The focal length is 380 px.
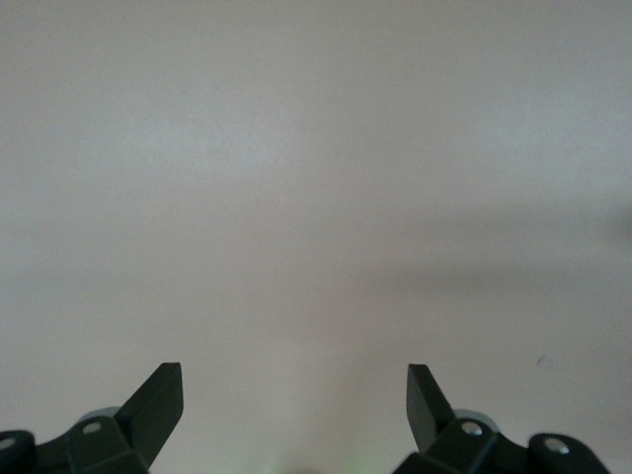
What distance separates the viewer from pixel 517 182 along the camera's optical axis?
57.6 centimetres

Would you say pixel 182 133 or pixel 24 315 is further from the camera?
pixel 24 315

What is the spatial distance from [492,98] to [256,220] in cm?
39.8

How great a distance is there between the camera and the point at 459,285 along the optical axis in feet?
1.996

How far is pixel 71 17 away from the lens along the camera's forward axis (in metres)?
0.566

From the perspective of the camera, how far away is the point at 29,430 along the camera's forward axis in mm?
696

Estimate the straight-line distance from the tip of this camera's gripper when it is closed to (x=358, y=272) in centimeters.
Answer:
45.5

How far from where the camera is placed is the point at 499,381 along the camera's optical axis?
63.3cm

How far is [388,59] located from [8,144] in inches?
23.95

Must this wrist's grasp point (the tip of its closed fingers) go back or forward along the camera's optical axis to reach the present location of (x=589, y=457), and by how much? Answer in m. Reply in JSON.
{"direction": "back", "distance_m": 0.071}

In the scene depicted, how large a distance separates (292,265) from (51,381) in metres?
0.487

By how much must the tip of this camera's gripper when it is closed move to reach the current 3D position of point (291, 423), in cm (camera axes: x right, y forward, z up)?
(-3.7, 50.3, -25.6)

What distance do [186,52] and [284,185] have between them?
0.244m

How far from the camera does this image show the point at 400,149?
576mm

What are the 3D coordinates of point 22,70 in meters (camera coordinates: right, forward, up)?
(-0.456, 0.583, 0.262)

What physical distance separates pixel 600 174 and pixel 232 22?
23.28 inches

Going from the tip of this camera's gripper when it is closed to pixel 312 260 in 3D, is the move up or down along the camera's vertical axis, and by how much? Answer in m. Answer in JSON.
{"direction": "up", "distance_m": 0.032}

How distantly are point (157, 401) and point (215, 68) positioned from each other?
550 mm

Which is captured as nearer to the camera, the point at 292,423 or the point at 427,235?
the point at 427,235

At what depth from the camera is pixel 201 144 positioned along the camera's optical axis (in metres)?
0.590

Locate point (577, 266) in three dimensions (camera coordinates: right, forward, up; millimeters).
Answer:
(403, 593, -39)

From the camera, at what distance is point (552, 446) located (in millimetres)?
96

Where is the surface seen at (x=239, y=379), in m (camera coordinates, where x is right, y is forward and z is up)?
(-0.137, 0.657, -0.238)

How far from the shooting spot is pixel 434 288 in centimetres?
61.1

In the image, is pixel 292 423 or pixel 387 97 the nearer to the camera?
pixel 387 97
